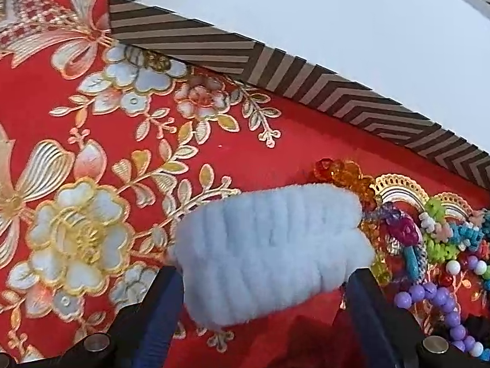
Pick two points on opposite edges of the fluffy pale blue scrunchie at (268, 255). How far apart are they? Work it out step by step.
True size ~ 4.7 cm
Opposite edges: (254, 191), (288, 308)
Size in pixels = sqrt((288 - 254)**2 + (308 - 191)**2) = 122 px
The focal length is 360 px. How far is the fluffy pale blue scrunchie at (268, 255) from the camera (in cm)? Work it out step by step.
Distance from the camera = focal length * true size / size in pixels = 360 * 4.7 / 122 = 13.9 cm
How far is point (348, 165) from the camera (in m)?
0.185
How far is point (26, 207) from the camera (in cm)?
14.1
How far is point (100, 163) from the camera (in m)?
0.157
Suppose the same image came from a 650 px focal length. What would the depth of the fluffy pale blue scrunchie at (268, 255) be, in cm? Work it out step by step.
Distance from the camera = focal length * true size / size in pixels = 650 * 4.7 / 122 = 25.0 cm
